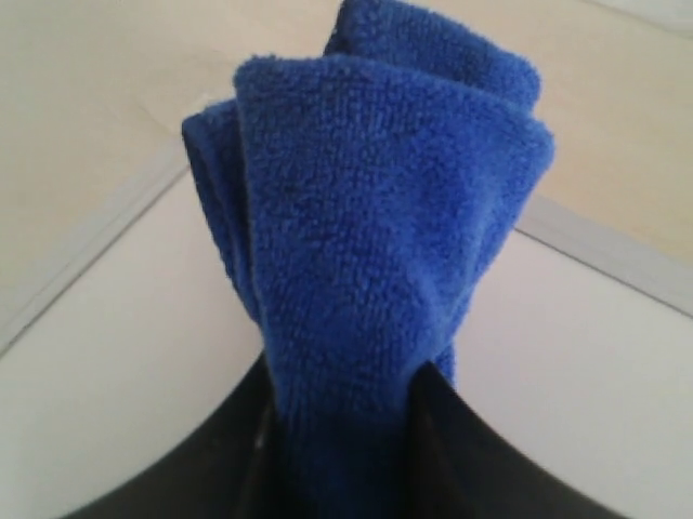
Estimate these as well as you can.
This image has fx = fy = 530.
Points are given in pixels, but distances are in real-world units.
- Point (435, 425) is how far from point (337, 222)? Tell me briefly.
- Estimated: 37 millimetres.
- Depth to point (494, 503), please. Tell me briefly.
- The camera is 62 millimetres from point (494, 503).
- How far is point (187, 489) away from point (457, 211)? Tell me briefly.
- Approximately 67 millimetres.
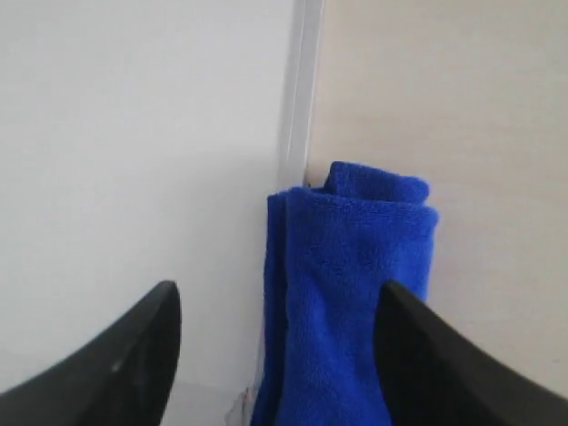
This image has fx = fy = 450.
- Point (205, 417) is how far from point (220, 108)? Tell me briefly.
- Estimated: 169 millimetres.
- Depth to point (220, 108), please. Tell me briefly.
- The camera is 257 millimetres from point (220, 108).
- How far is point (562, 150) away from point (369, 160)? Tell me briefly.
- Approximately 94 millimetres.
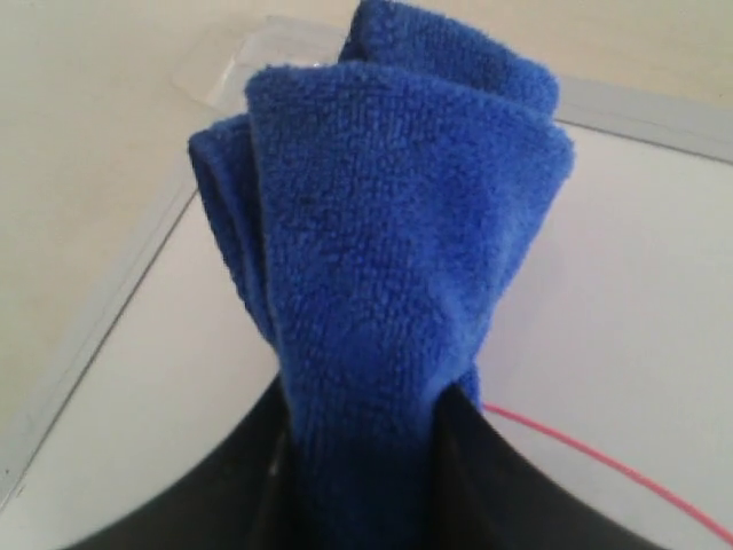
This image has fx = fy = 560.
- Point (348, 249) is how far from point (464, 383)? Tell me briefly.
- Estimated: 36 millimetres.
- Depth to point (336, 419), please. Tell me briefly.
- The camera is 85 millimetres from point (336, 419).
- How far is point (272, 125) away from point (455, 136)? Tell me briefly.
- Approximately 32 millimetres.
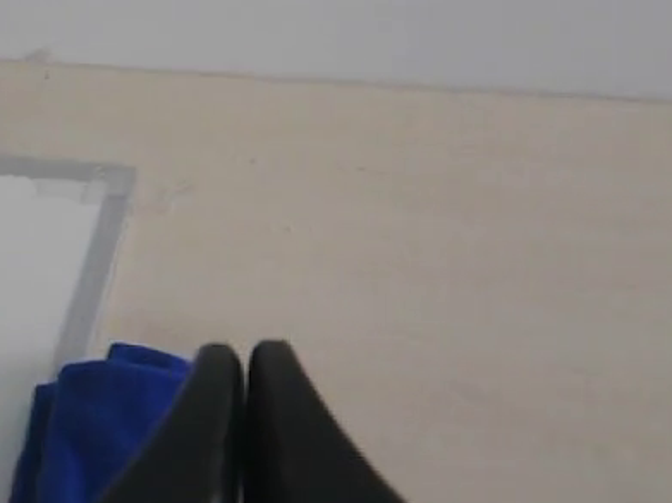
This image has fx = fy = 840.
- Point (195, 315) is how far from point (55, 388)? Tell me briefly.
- Estimated: 84 millimetres.
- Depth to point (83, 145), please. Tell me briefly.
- The camera is 533 millimetres from point (83, 145).
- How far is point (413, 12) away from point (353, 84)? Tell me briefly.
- Approximately 73 millimetres.
